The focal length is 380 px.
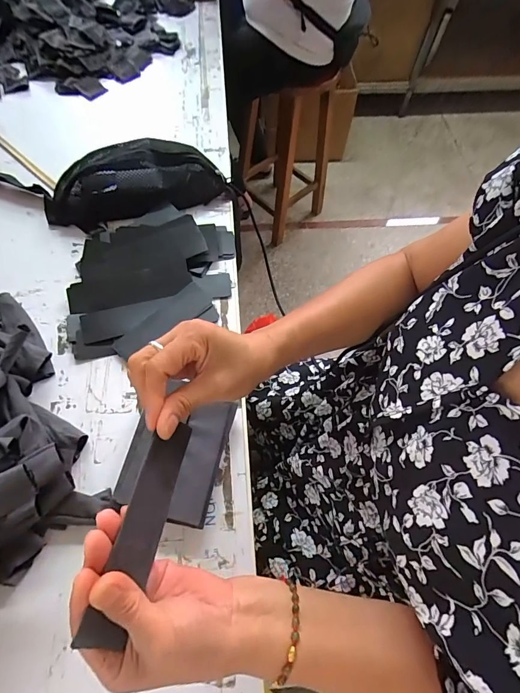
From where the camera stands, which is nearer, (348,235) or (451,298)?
(451,298)

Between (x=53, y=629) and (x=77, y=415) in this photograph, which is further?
(x=77, y=415)

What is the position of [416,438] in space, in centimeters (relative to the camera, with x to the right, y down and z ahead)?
(11.2, 6.5, 27.2)

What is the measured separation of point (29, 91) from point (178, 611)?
0.990m

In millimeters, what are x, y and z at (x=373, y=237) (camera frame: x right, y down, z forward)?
(493, -475, 1657)

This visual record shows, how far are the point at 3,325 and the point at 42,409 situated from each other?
0.149 metres

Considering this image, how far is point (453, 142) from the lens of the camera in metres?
1.996

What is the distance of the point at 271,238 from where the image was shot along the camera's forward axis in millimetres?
1637

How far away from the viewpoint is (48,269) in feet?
1.973

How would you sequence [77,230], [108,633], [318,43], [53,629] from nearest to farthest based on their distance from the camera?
[108,633], [53,629], [77,230], [318,43]

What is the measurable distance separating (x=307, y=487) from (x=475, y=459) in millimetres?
279

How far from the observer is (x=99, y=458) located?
0.477 meters

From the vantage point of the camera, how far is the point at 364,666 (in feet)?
0.901

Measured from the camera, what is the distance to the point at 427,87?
74.96 inches

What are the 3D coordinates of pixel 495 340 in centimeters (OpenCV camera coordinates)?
(14.7, -0.4, 23.8)

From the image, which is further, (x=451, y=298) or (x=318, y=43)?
(x=318, y=43)

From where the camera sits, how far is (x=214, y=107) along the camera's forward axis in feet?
2.671

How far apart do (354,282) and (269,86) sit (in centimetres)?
89.1

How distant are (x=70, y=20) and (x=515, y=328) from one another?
41.56 inches

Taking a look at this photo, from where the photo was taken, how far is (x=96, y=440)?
19.16 inches

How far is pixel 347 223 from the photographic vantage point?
169.3cm

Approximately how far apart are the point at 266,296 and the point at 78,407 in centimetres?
109.3

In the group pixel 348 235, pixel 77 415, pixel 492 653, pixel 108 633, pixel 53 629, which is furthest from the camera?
pixel 348 235
